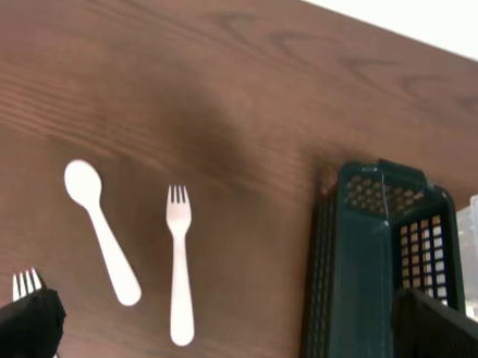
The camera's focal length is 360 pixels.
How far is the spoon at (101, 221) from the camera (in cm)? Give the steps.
True size ~ 15.7 cm
Opposite edges: (73, 161), (138, 300)
Apparent size = sqrt((138 - 73)**2 + (300 - 161)**2) = 153 px
Distance = focal length * true size / apparent size = 360 * 15.7 / 153 = 36.9 cm
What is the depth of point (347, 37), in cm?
53.8
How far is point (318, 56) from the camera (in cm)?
51.0
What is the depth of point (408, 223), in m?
0.394
